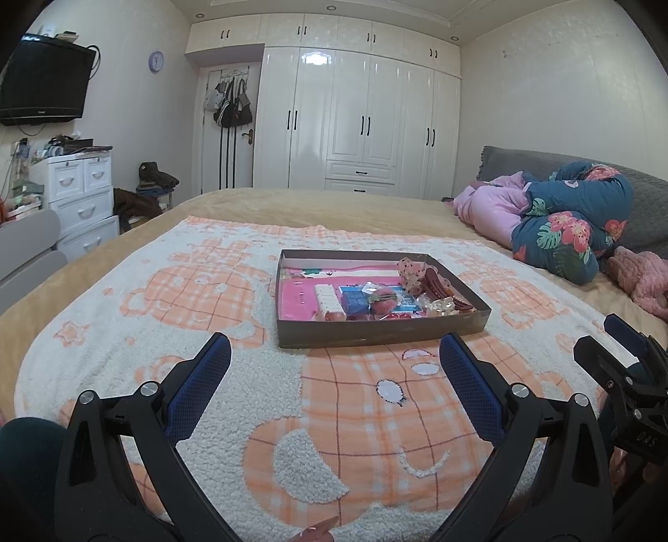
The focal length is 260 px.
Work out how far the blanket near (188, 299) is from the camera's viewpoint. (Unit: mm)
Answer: Its depth is about 340 mm.
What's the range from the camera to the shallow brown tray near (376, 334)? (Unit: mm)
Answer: Maybe 295 mm.
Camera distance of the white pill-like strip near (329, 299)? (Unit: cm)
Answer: Depth: 32 cm.
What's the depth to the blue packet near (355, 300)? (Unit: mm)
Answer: About 347 mm from the camera.
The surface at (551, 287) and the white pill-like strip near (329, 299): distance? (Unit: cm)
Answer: Approximately 59 cm.
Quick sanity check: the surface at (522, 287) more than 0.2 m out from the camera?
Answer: yes
